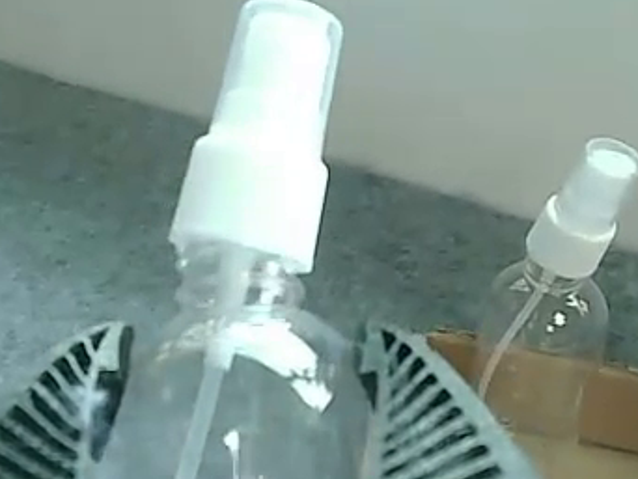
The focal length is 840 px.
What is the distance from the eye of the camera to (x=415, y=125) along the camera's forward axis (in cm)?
47.5

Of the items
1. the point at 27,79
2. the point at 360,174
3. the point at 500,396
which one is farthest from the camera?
the point at 27,79

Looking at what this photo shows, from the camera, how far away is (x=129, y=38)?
21.45 inches

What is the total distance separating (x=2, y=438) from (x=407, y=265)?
350 mm

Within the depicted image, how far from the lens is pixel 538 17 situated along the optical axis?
0.41 metres

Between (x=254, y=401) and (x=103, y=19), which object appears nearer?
(x=254, y=401)

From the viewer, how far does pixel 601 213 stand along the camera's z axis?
9.89 inches

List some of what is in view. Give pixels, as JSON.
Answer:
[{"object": "clear bottle", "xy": [219, 476]}]

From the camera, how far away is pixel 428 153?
0.48 m

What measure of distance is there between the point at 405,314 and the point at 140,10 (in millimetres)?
269

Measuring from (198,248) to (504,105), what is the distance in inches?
13.70

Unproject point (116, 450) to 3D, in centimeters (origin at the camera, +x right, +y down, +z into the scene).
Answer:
(-2.6, 2.7, 11.0)

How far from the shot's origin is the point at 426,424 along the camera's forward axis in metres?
0.10

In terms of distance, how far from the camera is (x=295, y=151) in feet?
0.40

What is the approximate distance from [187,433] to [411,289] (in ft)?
1.04

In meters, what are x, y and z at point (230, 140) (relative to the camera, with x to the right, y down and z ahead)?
(-0.013, -0.015, 0.122)

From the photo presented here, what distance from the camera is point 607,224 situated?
0.836 ft
